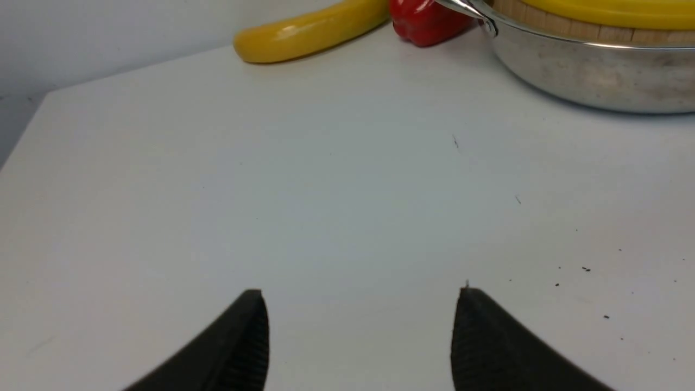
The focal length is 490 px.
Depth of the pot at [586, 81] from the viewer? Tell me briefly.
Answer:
The z-distance from the camera to the pot at [586, 81] is 0.325 meters.
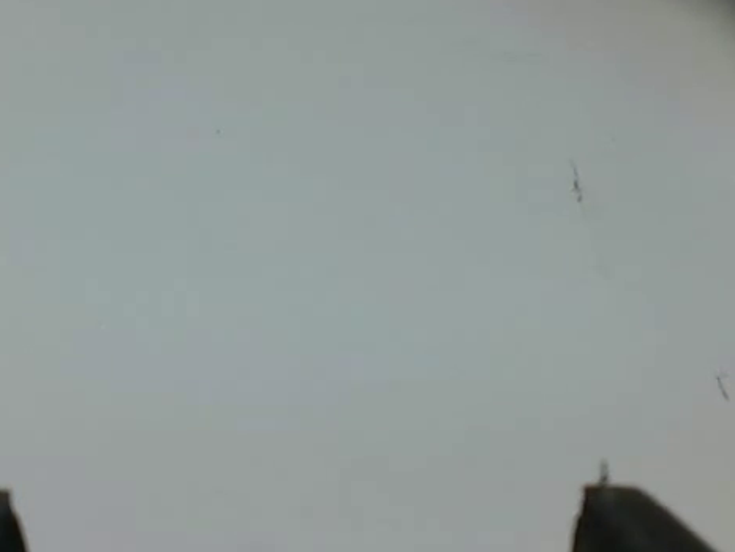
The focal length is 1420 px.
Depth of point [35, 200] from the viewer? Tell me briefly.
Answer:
The z-distance from the camera to point [35, 200] is 0.352 meters.
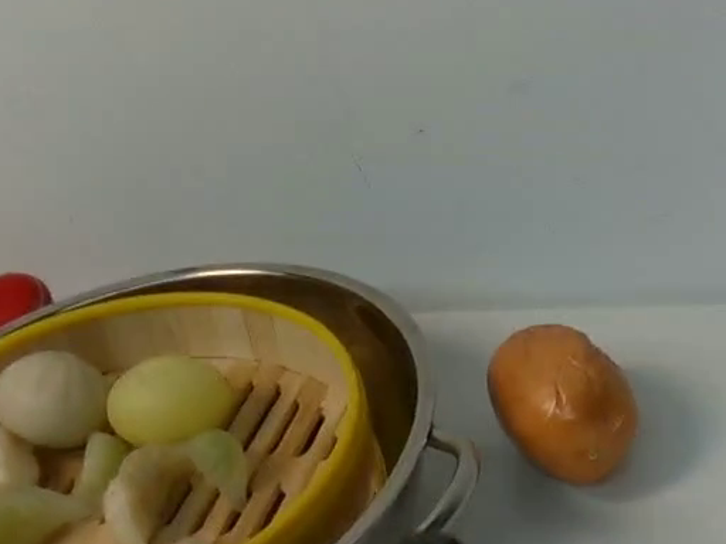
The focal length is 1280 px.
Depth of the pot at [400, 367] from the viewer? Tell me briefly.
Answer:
The z-distance from the camera to the pot at [400, 367] is 0.582 meters.
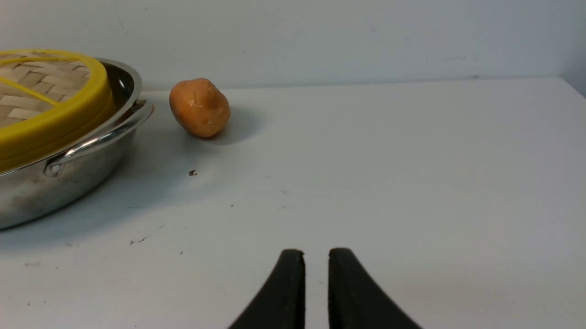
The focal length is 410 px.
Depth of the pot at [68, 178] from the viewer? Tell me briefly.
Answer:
The z-distance from the camera to the pot at [68, 178] is 0.361 meters.
